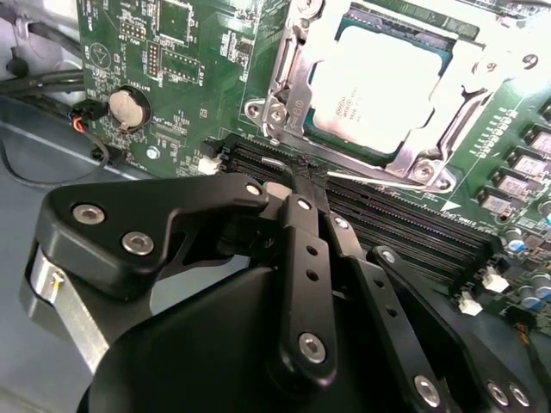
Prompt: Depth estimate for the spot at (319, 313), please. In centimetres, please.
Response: 7.1 centimetres

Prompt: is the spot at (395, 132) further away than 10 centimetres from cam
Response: Yes

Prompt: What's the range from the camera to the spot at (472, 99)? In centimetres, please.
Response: 12.7 centimetres

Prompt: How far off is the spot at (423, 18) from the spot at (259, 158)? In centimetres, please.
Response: 9.1 centimetres

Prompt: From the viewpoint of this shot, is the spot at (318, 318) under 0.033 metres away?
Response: No

